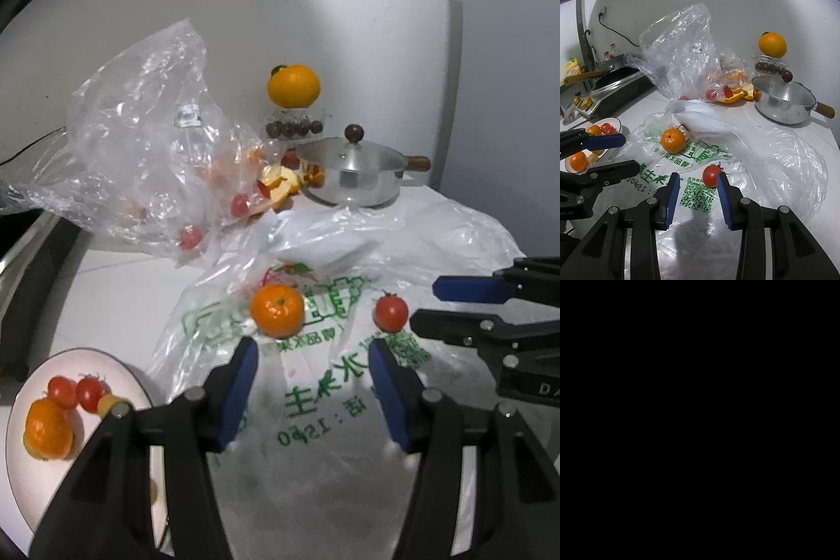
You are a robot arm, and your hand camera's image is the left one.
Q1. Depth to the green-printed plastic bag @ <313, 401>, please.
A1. Its depth is about 16.4 cm.

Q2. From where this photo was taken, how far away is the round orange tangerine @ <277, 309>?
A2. Maybe 18.3 cm.

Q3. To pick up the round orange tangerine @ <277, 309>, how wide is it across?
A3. My estimate is 4.1 cm.

